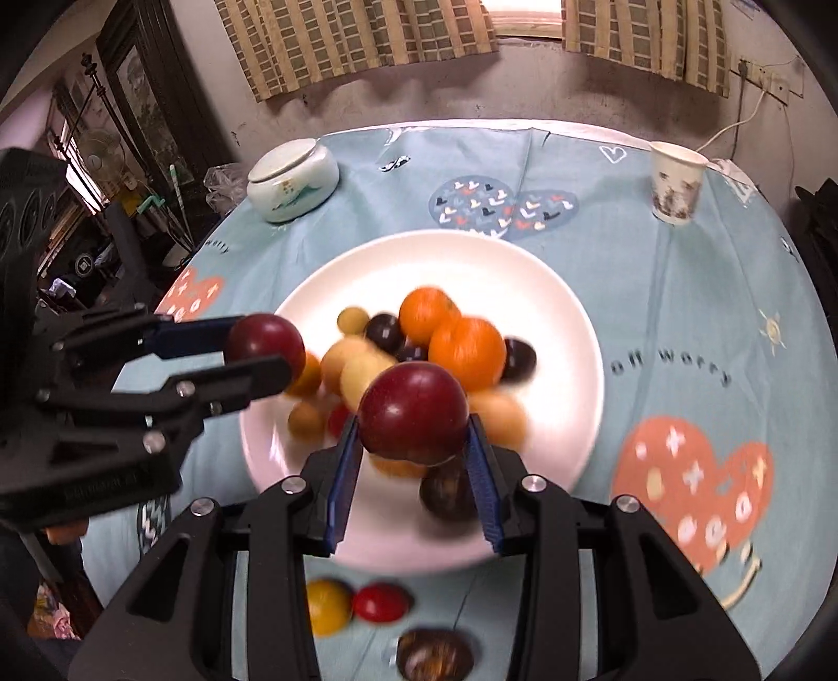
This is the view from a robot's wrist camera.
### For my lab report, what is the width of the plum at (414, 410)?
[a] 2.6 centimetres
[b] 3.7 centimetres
[b]

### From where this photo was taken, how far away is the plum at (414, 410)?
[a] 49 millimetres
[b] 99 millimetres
[b]

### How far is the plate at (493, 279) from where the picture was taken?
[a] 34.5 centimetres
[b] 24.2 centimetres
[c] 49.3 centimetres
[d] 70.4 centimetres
[b]

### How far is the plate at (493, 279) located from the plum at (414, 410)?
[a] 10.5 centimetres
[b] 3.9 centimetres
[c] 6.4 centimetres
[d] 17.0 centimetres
[d]

